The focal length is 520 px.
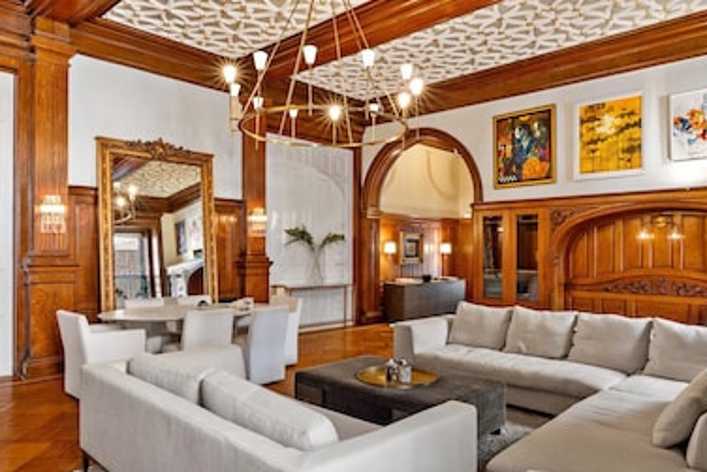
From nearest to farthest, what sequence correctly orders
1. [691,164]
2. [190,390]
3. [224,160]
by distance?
1. [190,390]
2. [691,164]
3. [224,160]

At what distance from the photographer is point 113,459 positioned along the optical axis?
2550 millimetres

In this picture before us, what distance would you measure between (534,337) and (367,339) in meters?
3.28

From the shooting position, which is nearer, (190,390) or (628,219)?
(190,390)

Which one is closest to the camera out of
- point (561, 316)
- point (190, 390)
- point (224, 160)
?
point (190, 390)

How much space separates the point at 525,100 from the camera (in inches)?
267

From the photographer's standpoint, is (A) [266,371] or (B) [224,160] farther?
(B) [224,160]

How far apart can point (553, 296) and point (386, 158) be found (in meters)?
3.44

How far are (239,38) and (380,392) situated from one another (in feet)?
14.2

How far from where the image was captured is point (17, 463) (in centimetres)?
313

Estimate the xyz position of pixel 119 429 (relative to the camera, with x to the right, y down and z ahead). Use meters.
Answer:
(-1.12, 0.93, 2.49)

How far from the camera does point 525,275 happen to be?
22.4ft

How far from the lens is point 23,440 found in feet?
11.5

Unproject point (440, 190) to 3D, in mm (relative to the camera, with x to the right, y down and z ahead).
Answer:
(1987, -1010, 11729)

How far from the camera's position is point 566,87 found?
6.39 m

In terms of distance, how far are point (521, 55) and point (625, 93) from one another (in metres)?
1.25

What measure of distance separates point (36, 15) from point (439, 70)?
453cm

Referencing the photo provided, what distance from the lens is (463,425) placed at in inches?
84.4

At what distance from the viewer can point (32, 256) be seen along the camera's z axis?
5.14m

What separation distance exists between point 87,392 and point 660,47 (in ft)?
20.3

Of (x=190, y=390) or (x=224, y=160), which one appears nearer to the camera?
(x=190, y=390)

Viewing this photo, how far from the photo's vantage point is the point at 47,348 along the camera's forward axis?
5.21 metres

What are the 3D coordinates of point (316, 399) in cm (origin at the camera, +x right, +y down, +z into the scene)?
(-27, 122, 385)
